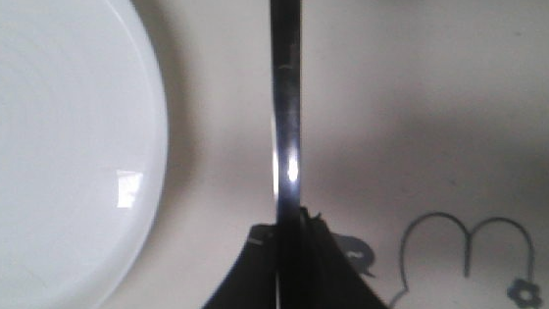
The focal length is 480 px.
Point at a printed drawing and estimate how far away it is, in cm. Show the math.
Position in the image: (471, 296)
Endpoints: (403, 288), (541, 300)
Apparent span = sqrt((541 - 403)**2 + (300 - 288)**2) = 139 px
True span ~ 5.0 cm
Distance from the camera = focal length * true span / apparent span = 480 * 5.0 / 139 = 17.3 cm
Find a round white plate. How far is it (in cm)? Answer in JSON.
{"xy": [70, 114], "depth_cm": 19.9}
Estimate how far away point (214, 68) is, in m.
0.193
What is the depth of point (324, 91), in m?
0.188
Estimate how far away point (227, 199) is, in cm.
19.5
